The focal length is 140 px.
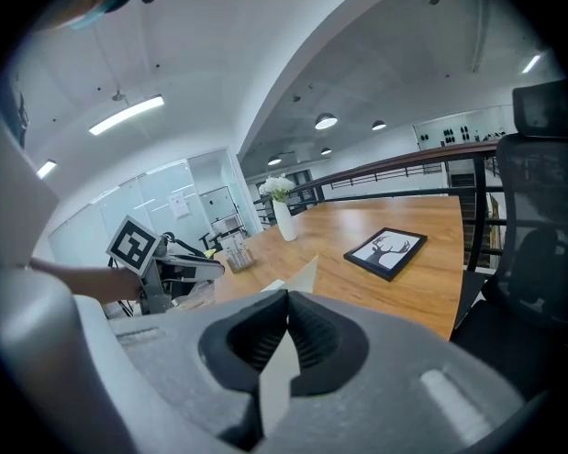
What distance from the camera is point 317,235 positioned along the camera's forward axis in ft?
2.031

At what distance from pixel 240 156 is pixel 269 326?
3.674 meters

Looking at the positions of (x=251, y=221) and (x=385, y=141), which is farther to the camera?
(x=385, y=141)

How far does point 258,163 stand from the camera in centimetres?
488.4

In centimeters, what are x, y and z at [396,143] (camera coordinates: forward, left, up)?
(395.8, -436.6, 320.2)

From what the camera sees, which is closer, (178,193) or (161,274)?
(161,274)

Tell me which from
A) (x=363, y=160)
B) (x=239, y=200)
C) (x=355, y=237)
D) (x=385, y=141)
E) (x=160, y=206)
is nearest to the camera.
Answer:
(x=355, y=237)

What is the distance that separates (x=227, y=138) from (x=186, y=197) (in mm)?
1620

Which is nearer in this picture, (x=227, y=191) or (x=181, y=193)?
(x=181, y=193)

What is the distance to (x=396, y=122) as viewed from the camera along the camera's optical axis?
3.493 m

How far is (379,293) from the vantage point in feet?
0.765

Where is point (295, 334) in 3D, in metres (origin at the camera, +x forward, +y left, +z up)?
(0.090, -0.008, -0.081)

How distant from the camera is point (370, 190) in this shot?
5629mm

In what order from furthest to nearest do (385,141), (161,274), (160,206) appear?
(385,141) > (160,206) > (161,274)

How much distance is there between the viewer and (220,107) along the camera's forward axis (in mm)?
2470

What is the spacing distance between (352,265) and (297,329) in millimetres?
312

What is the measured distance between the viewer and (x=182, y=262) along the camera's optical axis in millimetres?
195

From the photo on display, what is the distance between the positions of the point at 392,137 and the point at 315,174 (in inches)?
144.13

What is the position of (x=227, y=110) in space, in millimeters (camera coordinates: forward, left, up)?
(2490, 1322, 2675)

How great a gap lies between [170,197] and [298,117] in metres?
4.082

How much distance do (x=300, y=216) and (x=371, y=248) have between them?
694mm

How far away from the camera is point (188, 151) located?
2.400 m

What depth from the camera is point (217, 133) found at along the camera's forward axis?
8.521 ft
